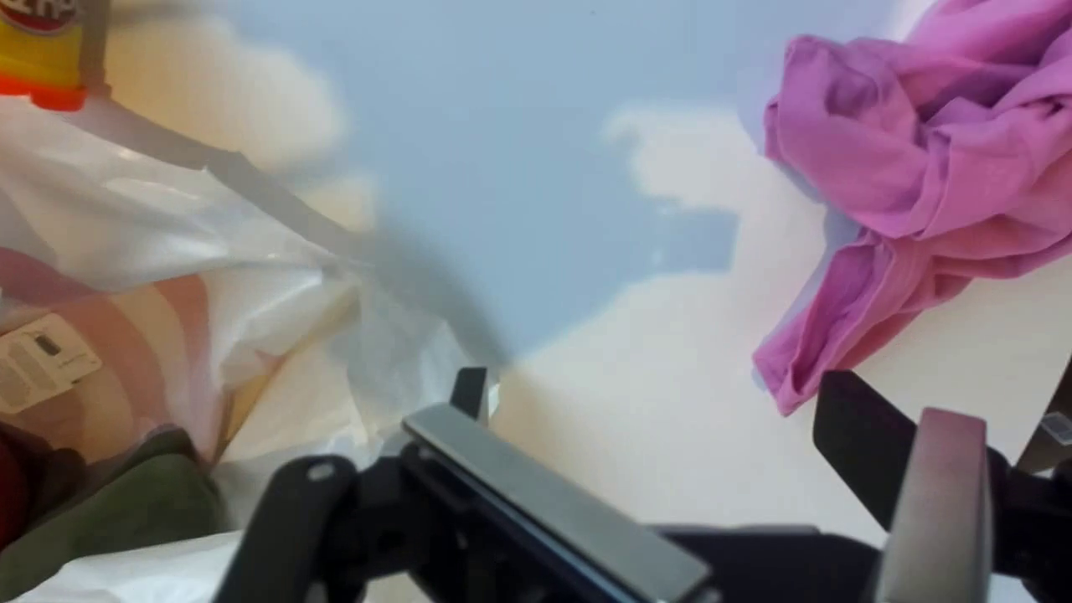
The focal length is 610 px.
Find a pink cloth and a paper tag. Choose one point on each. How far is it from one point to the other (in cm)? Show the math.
Pink cloth: at (868, 126), depth ≈ 23.5 cm
Paper tag: at (46, 354), depth ≈ 26.9 cm
Offset in the image plane ≈ 35.3 cm
Depth offset = 26.9 - 23.5 = 3.4 cm
Straight-line distance = √(offset in the image plane² + depth offset²) = √(35.3² + 3.4²) = 35.5 cm
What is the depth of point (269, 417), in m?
0.29
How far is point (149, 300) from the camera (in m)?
0.26
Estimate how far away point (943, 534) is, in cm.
8.4
